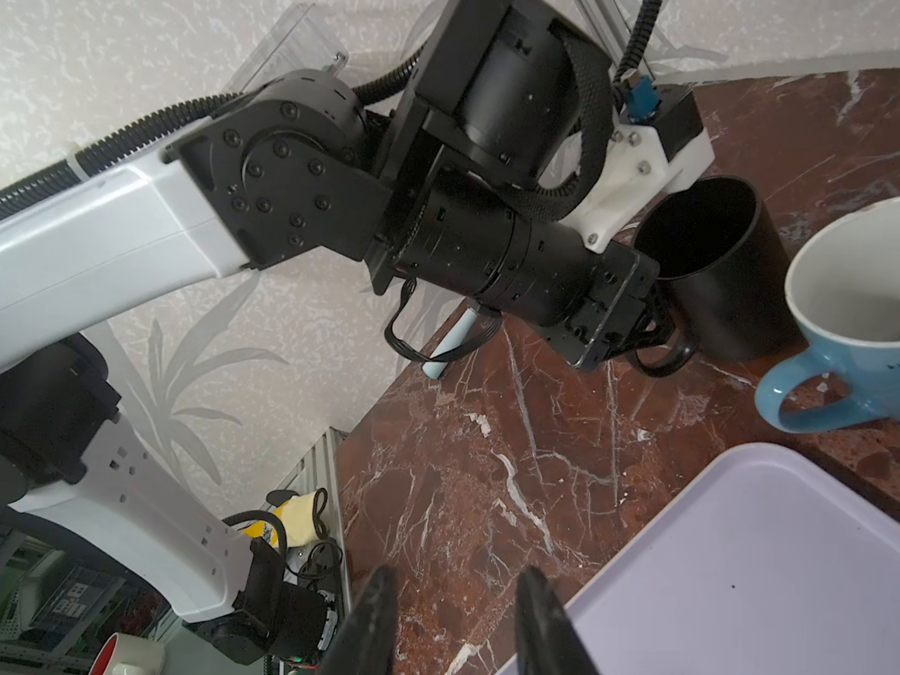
For the black mug at (715, 278) to come late in a sideways sweep across the picture, which side should the sweep start on, left or right?
a) right
b) left
b

If an object sitting exactly at the photo's centre swapped places with the lavender tray at (790, 583), which way would the lavender tray at (790, 583) move, right or left?
a) left
b) right
a

